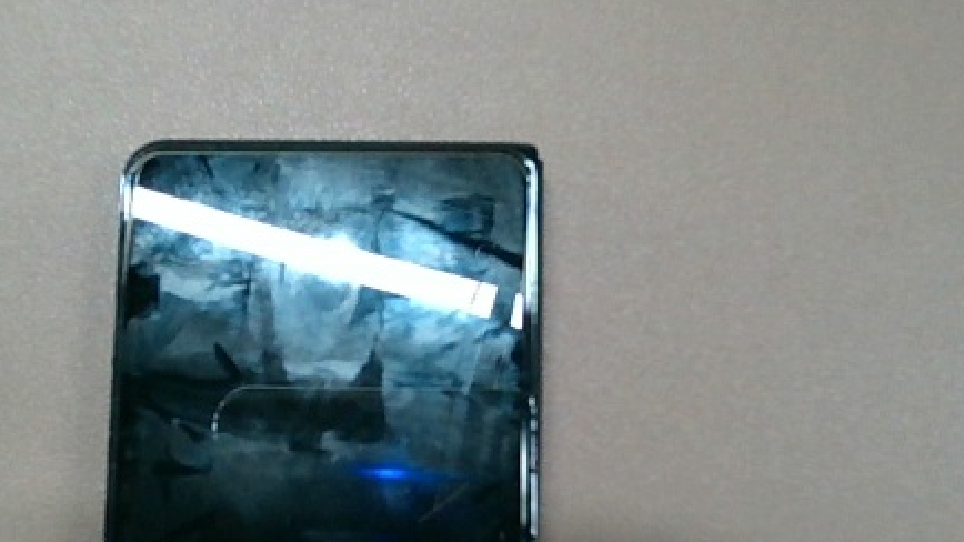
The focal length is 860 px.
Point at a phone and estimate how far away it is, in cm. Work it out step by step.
Location: (323, 527)
Opposite edges: (110, 505), (536, 514)
Size in pixels = √((536 - 110)² + (514 - 505)²) = 426 px
True size ≈ 7.0 cm
Depth = focal length × true size / size in pixels = 860 × 7.0 / 426 = 14.1 cm
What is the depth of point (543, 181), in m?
0.147
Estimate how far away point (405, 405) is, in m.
0.142
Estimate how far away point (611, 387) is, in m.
0.151
